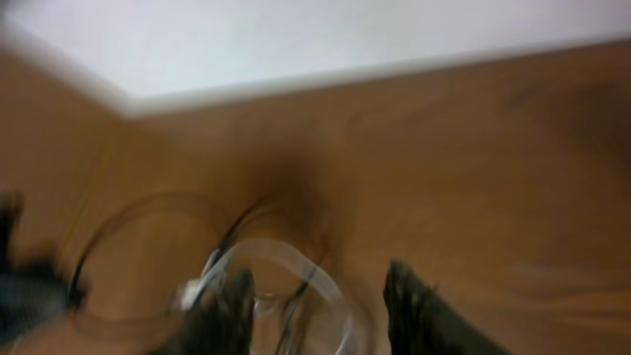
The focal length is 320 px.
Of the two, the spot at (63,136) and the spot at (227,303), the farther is the spot at (63,136).
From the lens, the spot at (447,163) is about 17.8 inches away.
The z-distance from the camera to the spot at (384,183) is 19.2 inches.
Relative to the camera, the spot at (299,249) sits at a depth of 20.3 inches.
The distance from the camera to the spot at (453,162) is 17.7 inches.
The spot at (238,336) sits 3.4 inches from the camera.
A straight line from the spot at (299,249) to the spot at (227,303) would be 17.6 inches long.
